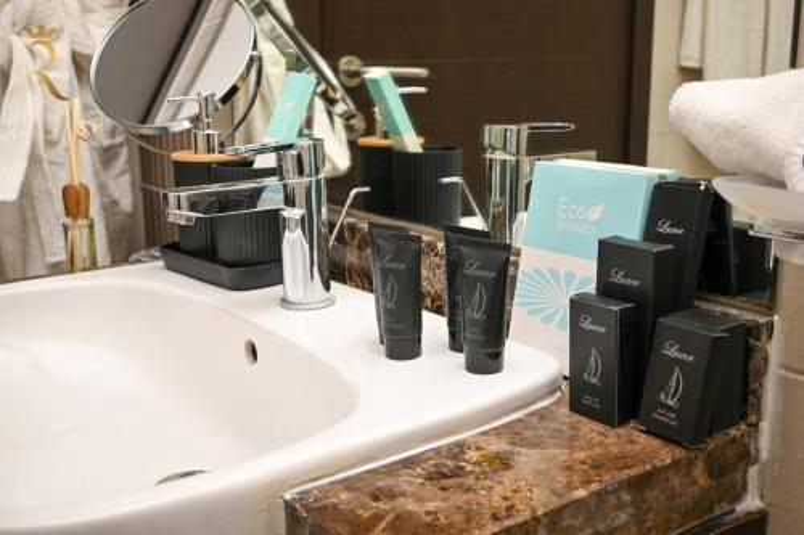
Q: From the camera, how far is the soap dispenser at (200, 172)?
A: ~141.4 cm
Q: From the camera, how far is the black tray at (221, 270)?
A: ~137.5 cm
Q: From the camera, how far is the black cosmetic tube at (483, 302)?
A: ~109.0 cm
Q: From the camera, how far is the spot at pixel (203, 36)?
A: ~145.2 cm
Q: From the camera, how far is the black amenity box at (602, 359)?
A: ~104.8 cm
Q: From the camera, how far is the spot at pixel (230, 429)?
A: ~127.8 cm
